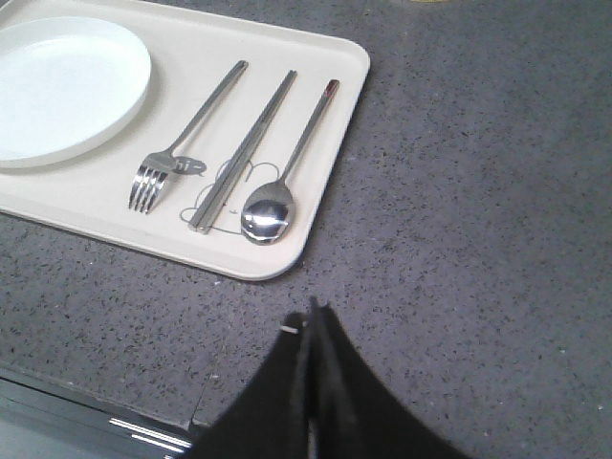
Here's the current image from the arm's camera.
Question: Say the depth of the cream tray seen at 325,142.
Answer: 38.8 centimetres.

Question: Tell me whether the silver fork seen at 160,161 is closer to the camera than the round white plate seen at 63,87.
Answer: Yep.

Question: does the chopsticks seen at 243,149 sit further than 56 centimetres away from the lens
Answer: Nope.

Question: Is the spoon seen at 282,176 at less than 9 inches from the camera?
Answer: Nope.

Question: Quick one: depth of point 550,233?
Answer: 33.8 centimetres.

